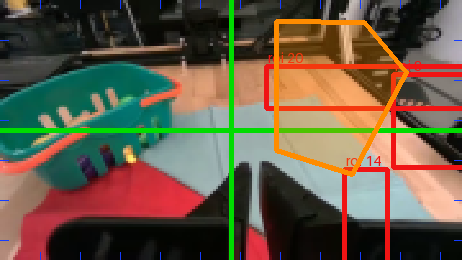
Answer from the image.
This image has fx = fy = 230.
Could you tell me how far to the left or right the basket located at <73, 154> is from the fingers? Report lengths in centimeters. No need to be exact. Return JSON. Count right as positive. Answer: {"right_cm": -20}
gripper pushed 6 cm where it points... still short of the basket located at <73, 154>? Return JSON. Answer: {"answer": true}
